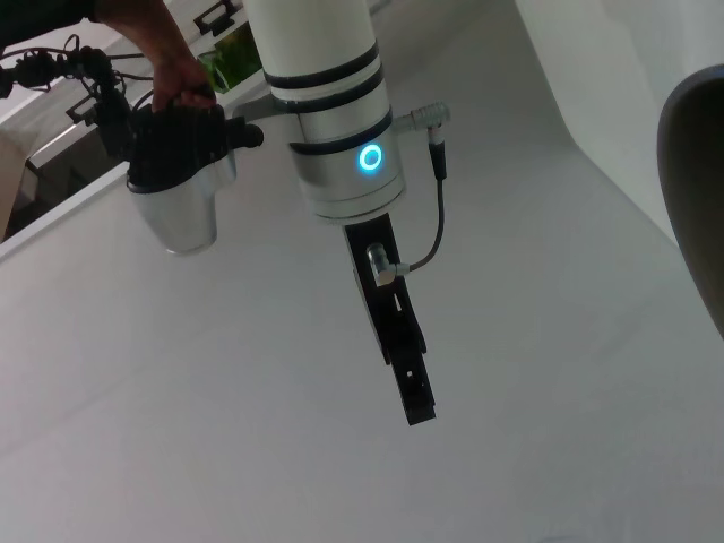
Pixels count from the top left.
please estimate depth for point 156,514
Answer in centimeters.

around 69.7 centimeters

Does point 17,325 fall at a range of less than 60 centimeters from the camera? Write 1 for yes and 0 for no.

0

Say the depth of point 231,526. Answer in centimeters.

around 64.6 centimeters

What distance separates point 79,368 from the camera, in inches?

around 35.3 inches

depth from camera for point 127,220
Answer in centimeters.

around 106.7 centimeters

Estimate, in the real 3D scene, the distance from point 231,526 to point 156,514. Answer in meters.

around 0.098 meters

